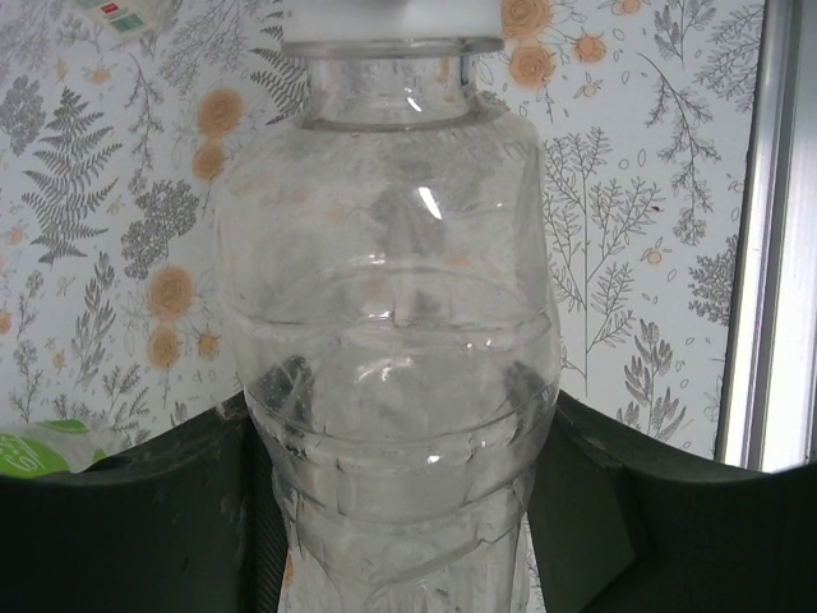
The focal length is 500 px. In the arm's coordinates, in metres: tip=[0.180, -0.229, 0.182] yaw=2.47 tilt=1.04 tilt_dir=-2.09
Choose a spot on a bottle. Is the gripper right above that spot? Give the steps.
Bottle: pixel (415, 511)
Going straight down, the gripper lands at: (479, 378)
Gap right in the picture ≈ 0.022 m (measured parallel to the ground, though from here the point appears left of the landing spot)
Gap up in the picture ≈ -0.021 m
Picture right, in the arm's axes = (cos(yaw), sin(yaw)) = (cos(2.47), sin(2.47)) = (-0.783, 0.622)
Picture up, in the arm's axes = (-sin(yaw), cos(yaw)) = (-0.622, -0.783)
Move = gap right × picture right + gap up × picture up = 0.022 × (-0.783, 0.622) + (-0.021) × (-0.622, -0.783) = (-0.004, 0.030) m
New position = tip + move = (0.180, -0.229) + (-0.004, 0.030) = (0.176, -0.199) m
Length of the move = √((-0.004)² + 0.030²) = 0.030 m
Lined up (within 0.02 m)? 0.030 ≥ 0.02, so no
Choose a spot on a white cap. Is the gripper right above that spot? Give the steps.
White cap: pixel (313, 19)
Going straight down, the gripper lands at: (479, 378)
Gap right in the picture ≈ 0.012 m (measured parallel to the ground, though from here the point appears left of the landing spot)
Gap up in the picture ≈ 0.041 m
Picture right, in the arm's axes = (cos(yaw), sin(yaw)) = (cos(2.47), sin(2.47)) = (-0.783, 0.622)
Picture up, in the arm's axes = (-sin(yaw), cos(yaw)) = (-0.622, -0.783)
Move = gap right × picture right + gap up × picture up = 0.012 × (-0.783, 0.622) + 0.041 × (-0.622, -0.783) = (-0.035, -0.025) m
New position = tip + move = (0.180, -0.229) + (-0.035, -0.025) = (0.145, -0.254) m
Length of the move = √((-0.035)² + (-0.025)²) = 0.043 m
Lined up (within 0.02 m)? 0.043 ≥ 0.02, so no
